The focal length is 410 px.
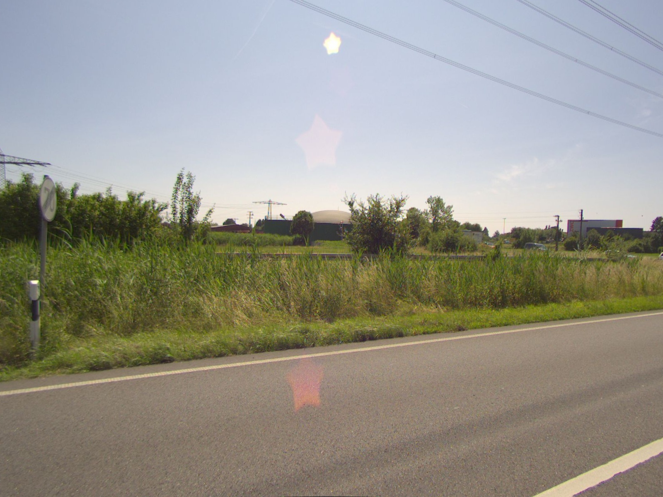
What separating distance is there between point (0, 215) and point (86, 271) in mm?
7938

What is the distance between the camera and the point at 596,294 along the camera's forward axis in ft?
47.5

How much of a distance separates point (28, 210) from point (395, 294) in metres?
11.6

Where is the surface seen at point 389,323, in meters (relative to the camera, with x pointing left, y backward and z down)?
(-1.08, -7.58, 1.34)

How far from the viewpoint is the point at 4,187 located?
12929 mm

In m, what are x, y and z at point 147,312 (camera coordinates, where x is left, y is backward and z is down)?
(3.39, -7.49, 1.13)

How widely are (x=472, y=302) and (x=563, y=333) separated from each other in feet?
12.2

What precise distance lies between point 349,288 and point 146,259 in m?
4.53

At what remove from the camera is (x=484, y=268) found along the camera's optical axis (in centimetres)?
1220

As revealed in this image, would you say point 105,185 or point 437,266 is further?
point 105,185

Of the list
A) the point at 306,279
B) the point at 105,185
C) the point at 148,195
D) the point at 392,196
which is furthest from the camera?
the point at 392,196

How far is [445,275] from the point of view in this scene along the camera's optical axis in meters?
11.5

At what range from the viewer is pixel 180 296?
323 inches

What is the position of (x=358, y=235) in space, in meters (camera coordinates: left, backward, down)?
(-1.36, -20.99, -0.66)

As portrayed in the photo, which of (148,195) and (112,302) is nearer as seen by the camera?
(112,302)

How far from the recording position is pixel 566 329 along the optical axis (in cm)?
821

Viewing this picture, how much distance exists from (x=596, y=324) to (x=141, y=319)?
31.0 ft

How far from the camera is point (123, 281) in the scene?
7761 millimetres

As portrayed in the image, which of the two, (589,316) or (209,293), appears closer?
(209,293)

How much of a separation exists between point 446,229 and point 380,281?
58.9m

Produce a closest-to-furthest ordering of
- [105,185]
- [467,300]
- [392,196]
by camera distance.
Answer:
[467,300] < [105,185] < [392,196]

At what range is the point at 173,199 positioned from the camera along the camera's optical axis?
15478 mm

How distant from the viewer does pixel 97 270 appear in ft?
23.9
